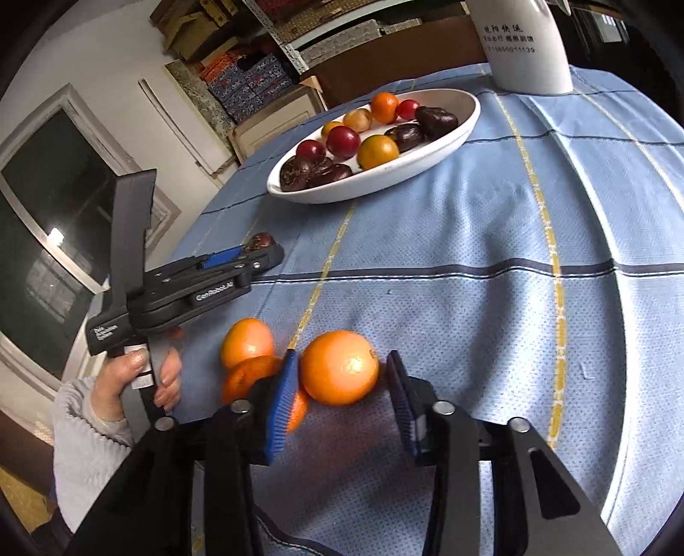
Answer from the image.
Query: Width of the orange at [338, 365] please. In centimeters, please.
Result: Close to 3.6 centimeters.
Query: In three-dimensional space, how far apart are the plate at [454, 101] and the blue checked cloth at [528, 288], in centimeters?
Result: It comes to 25.1 centimeters.
Query: Of the blue checked cloth and the plate, which has the smaller depth?
Result: Pretty sure it's the blue checked cloth.
